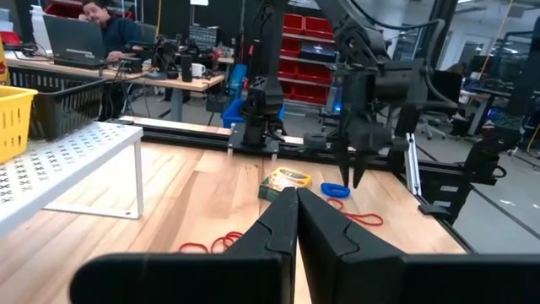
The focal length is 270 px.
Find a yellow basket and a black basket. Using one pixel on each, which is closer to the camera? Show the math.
Yellow basket: pixel (15, 96), depth ≈ 22.0 cm
Black basket: pixel (66, 105), depth ≈ 27.8 cm
Depths: 22.0 < 27.8
Closer: yellow basket
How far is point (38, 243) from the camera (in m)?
0.330
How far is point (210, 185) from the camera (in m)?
0.514
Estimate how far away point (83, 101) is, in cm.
30.7
